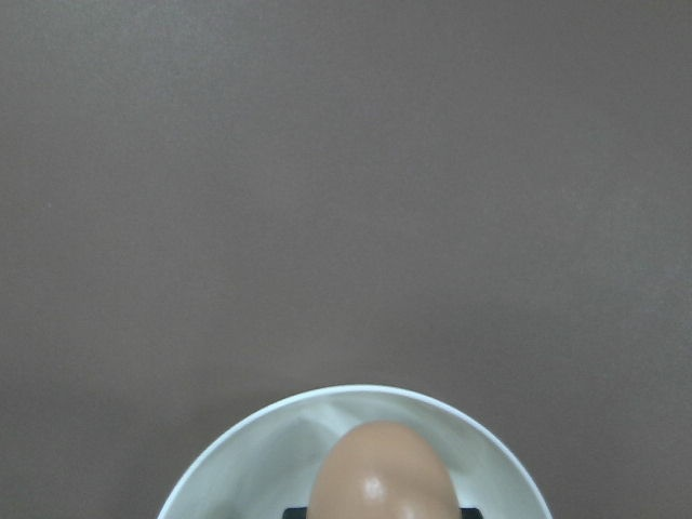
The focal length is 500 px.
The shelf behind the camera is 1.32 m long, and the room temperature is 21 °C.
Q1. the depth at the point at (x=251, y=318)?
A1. 0.187 m

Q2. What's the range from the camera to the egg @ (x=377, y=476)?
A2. 0.129 m

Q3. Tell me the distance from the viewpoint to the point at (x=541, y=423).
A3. 0.189 m

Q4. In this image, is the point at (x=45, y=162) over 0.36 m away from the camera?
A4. no

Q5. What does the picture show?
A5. Seen from above, a smooth light-brown egg with dark gripper tips beside it is over a round white bowl on a plain grey-brown surface.

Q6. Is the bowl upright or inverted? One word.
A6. Upright

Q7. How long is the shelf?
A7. 1.32 m

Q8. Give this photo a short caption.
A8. A brown egg above a white bowl on a plain grey-brown surface.

